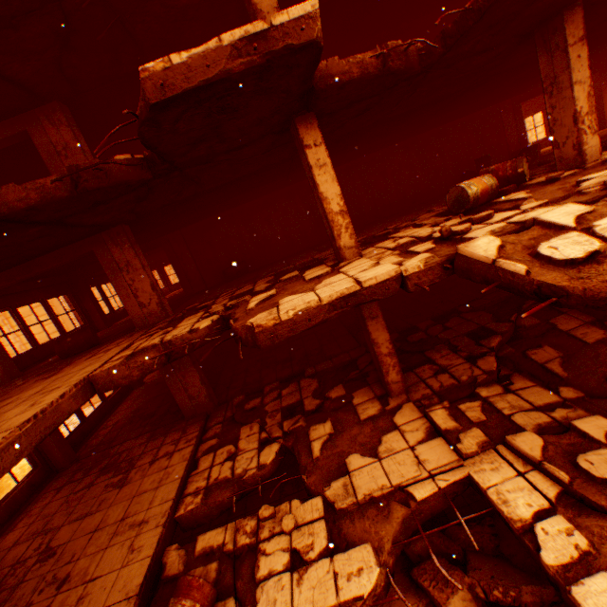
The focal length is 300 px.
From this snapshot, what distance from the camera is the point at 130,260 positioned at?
7.98 metres

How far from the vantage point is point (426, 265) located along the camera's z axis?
12.7ft

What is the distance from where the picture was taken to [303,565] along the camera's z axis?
406 cm

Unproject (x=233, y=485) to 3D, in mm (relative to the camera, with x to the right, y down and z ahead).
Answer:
(-1372, 3574, 5973)

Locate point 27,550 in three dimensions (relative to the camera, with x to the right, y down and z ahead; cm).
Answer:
(-563, 505, 620)

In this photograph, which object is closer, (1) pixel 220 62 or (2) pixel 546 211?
(1) pixel 220 62

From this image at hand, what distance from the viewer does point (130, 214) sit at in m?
7.09

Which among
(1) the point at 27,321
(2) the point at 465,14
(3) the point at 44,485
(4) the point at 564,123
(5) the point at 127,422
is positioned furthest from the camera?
(1) the point at 27,321

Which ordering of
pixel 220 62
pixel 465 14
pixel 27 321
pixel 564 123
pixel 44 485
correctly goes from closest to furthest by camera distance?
1. pixel 220 62
2. pixel 465 14
3. pixel 564 123
4. pixel 44 485
5. pixel 27 321

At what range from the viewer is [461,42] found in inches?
192

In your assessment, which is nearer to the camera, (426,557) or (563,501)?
(563,501)

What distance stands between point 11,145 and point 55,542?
9072mm

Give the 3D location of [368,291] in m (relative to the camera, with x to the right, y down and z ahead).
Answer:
(0.84, -0.15, 3.92)

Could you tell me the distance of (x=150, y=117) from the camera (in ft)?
11.3

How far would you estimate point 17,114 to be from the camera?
699 centimetres

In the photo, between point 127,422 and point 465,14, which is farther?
point 127,422

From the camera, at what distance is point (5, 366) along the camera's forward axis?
8273 millimetres

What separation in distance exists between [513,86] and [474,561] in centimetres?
1350

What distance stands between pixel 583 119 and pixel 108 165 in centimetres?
841

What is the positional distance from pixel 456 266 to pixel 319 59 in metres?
3.02

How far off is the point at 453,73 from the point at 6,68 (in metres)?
8.77

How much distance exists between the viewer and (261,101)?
14.0ft

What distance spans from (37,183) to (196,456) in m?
6.24
